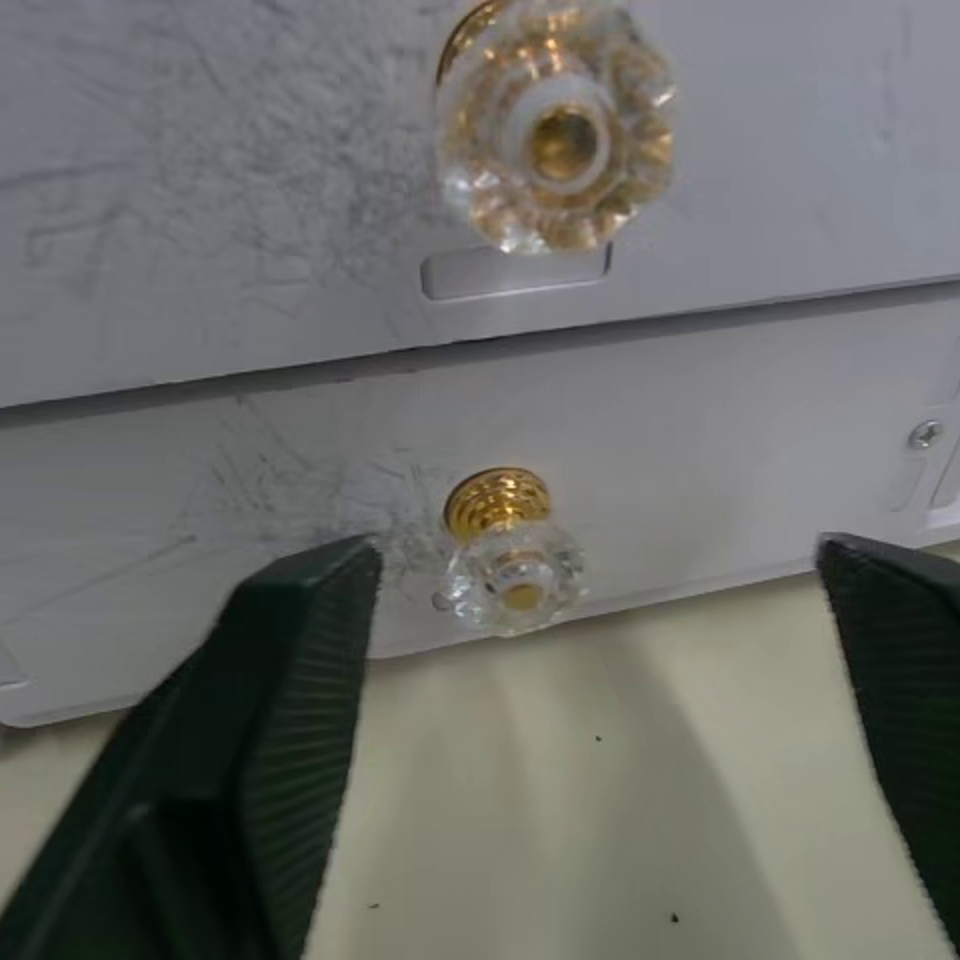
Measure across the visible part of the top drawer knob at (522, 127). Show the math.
Physical span: about 2.0 cm
Opposite edges: (439, 127), (671, 127)
Apparent span = 671 - 439 = 232 px
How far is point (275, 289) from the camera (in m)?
0.08
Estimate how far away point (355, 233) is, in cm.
7.5
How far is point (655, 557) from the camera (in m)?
0.12
